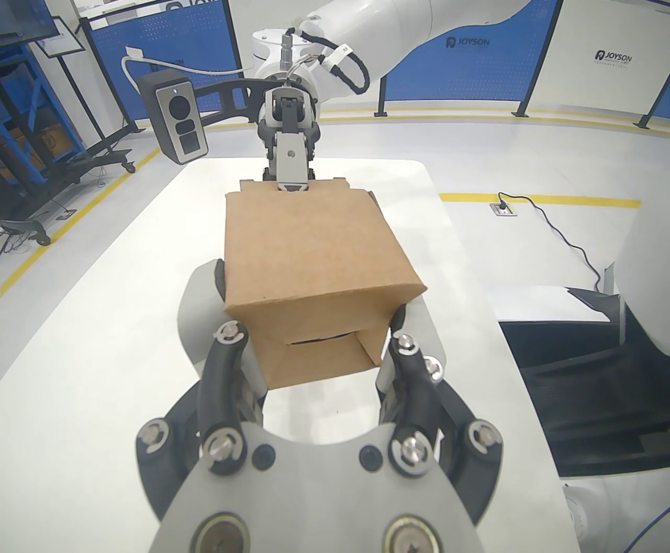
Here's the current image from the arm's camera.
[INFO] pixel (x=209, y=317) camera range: 10.2 cm
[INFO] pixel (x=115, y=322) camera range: 31.5 cm
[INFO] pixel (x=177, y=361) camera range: 27.7 cm
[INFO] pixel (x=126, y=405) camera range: 24.4 cm
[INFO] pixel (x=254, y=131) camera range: 264.9 cm
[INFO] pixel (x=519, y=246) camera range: 125.3 cm
